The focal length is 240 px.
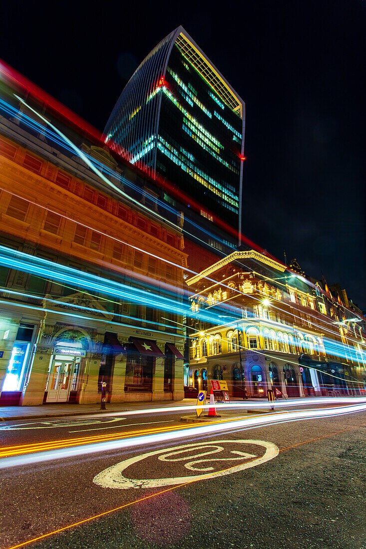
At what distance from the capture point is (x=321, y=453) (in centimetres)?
530

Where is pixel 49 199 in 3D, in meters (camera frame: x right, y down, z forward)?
(-10.90, -6.08, 19.83)

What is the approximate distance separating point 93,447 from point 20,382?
522 inches

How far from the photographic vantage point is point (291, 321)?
41062 millimetres

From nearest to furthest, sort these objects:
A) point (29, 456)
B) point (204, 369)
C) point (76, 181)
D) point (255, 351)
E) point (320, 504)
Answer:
point (320, 504) < point (29, 456) < point (76, 181) < point (255, 351) < point (204, 369)

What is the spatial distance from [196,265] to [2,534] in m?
62.9

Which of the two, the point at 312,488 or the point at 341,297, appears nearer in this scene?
the point at 312,488

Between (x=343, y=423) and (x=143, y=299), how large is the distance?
17.9 metres

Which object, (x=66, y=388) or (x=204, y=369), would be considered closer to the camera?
(x=66, y=388)

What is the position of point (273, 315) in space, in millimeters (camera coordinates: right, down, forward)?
(13928, 6271, 37500)

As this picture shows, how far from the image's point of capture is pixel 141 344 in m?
22.0

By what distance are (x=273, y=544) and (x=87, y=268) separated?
21.0 meters

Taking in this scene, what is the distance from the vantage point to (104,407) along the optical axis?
1427cm

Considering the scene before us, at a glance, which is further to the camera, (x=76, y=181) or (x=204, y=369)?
(x=204, y=369)

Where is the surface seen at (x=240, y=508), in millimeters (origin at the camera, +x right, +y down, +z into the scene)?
(667, 2717, 2826)

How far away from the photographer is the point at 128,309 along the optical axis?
2234cm

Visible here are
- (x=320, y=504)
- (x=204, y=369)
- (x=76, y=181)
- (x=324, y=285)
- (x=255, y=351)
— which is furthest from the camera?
(x=324, y=285)

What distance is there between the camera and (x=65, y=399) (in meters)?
17.5

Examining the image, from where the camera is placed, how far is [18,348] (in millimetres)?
16047

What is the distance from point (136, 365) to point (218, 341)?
20.0m

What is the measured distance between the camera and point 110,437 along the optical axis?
6.85 meters

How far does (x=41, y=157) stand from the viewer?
20.3 m

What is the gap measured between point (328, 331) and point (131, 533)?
6061 cm
